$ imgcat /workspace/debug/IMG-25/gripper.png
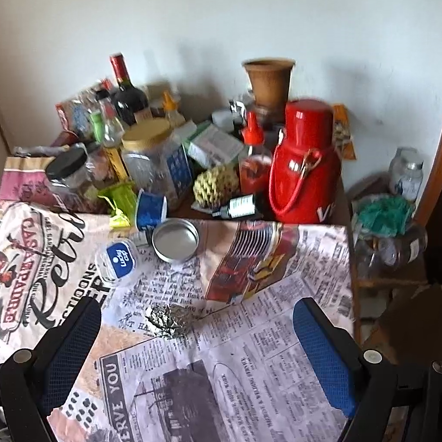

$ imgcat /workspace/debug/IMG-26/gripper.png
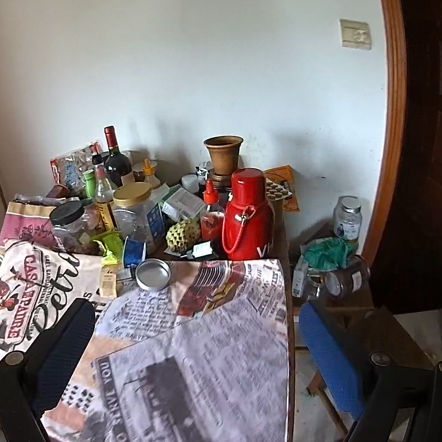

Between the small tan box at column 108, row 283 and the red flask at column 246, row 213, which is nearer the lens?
the red flask

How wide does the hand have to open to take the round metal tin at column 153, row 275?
3.0 inches

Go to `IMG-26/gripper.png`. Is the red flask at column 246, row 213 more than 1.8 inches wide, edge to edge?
yes

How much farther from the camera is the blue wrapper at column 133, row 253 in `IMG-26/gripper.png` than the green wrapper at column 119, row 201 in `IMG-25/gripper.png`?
4.4 inches

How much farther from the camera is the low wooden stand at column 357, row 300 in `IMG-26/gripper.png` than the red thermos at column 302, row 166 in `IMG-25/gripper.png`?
16.6 inches

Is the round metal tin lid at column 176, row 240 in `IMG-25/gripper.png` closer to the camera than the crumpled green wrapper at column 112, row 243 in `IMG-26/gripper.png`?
yes

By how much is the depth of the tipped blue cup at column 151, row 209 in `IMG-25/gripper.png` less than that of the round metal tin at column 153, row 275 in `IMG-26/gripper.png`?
4.8 inches

